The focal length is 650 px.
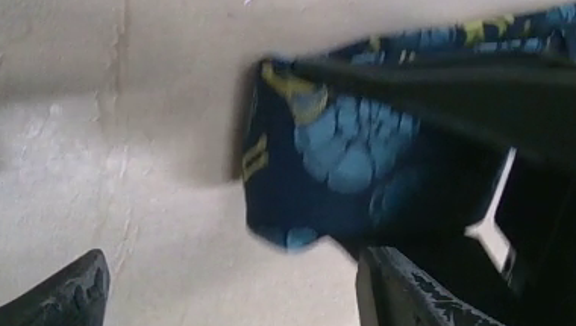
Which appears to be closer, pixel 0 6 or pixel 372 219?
pixel 0 6

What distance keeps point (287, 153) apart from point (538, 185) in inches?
2.89

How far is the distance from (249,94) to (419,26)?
0.082m

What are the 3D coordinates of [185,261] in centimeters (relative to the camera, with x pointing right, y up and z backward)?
(-3.5, -3.3, -22.0)

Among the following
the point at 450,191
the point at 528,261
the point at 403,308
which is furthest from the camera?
the point at 450,191

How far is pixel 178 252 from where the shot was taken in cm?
21.6

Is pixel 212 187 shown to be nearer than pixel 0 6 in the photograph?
No

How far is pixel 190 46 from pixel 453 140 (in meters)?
0.084

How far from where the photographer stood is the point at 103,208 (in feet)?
0.628

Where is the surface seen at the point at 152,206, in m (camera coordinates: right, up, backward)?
(-0.042, -0.014, -0.202)

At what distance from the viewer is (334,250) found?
10.71 inches

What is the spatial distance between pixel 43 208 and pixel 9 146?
0.022m

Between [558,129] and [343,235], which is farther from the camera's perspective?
[343,235]

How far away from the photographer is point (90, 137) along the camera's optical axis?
0.589ft

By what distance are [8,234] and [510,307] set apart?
5.34 inches

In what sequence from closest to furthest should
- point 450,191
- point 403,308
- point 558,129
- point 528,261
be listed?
point 403,308 → point 558,129 → point 528,261 → point 450,191

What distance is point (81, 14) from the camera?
0.165 metres

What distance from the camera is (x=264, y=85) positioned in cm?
19.6

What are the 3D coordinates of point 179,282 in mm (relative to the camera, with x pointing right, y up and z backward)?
(-37, -41, -221)

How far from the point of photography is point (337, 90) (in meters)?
0.183

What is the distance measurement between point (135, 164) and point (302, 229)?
53 millimetres

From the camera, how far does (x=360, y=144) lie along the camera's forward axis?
0.190m

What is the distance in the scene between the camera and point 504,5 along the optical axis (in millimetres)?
285
